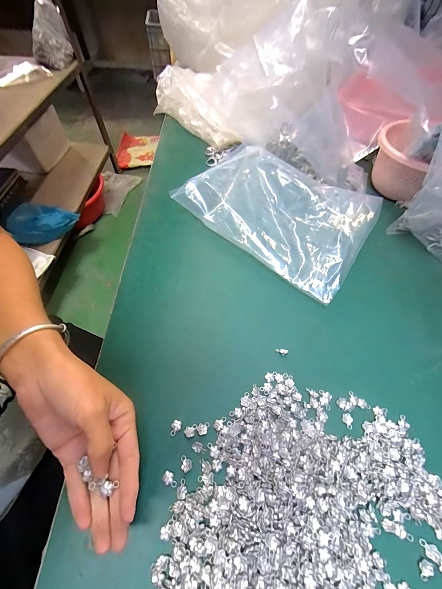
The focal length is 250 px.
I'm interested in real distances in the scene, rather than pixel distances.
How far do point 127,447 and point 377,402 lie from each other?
26.2cm

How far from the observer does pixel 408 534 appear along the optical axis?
22.4cm

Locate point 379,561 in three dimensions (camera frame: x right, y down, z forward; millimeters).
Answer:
(133, 223, 213)

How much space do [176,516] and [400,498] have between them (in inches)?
8.02

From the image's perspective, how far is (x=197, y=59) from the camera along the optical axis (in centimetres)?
68.3

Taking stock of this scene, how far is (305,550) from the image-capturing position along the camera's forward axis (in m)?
0.207

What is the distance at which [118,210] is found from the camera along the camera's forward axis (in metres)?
1.476

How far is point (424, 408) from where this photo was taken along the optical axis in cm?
28.4

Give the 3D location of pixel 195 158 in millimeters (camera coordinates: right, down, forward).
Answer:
(-53, -286, 532)

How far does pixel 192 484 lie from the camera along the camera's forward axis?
23.5 cm

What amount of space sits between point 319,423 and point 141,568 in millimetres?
198

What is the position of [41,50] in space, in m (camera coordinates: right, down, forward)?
(-0.763, -1.040, 1.068)

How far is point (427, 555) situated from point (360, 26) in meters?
0.715

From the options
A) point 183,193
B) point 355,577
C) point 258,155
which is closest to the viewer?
point 355,577

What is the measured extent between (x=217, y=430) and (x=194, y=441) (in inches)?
0.99

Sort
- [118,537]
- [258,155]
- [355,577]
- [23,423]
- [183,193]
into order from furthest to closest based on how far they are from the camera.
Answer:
[258,155] > [183,193] > [23,423] > [355,577] > [118,537]

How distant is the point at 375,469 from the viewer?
241 millimetres

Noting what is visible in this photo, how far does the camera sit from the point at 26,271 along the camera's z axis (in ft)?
0.909

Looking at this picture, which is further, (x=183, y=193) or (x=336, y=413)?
(x=183, y=193)

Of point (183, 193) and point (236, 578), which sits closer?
point (236, 578)

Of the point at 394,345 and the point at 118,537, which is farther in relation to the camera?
the point at 394,345

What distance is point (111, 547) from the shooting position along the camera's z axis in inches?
7.00

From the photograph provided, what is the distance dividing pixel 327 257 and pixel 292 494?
0.268 meters
